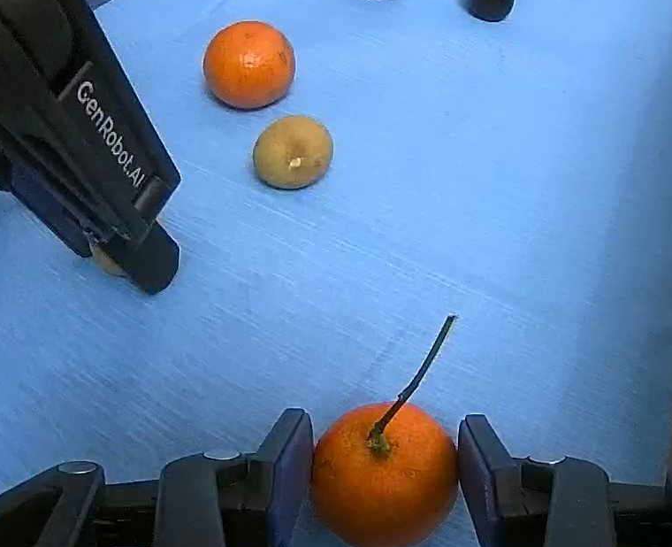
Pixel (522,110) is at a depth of 27.9 cm.
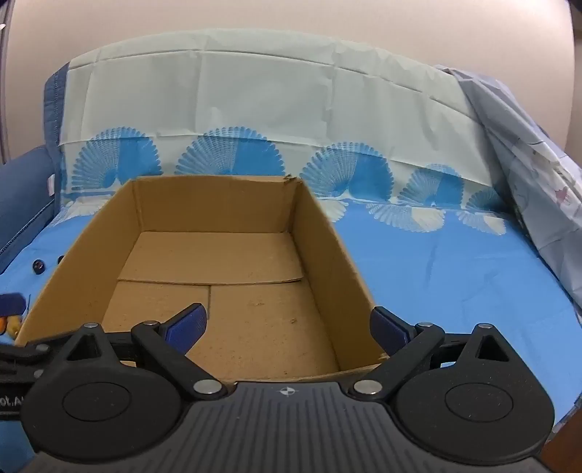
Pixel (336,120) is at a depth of 62.1 cm.
